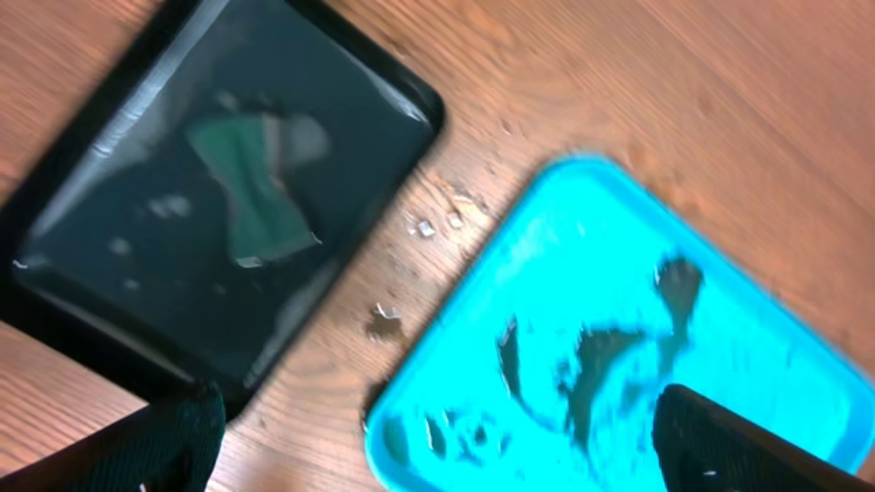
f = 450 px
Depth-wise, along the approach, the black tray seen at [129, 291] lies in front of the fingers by eighteen centimetres.
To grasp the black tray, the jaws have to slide left.
